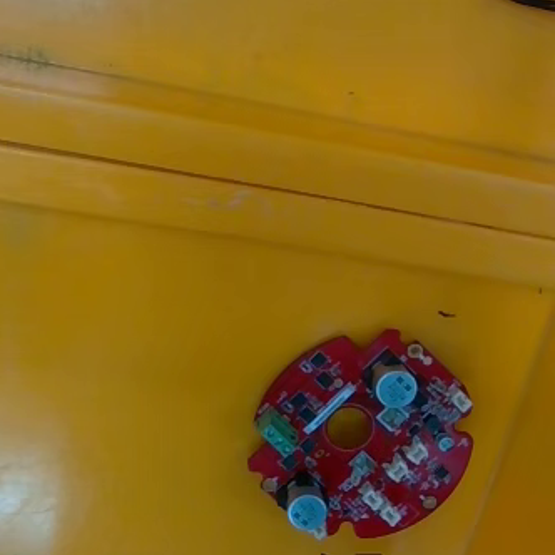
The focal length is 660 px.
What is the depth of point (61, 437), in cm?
27.7
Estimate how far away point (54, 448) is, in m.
0.279
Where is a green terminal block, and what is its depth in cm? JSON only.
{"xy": [281, 435], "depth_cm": 26.2}
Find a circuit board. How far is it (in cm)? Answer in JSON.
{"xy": [412, 448], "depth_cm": 27.4}
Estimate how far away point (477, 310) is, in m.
0.273
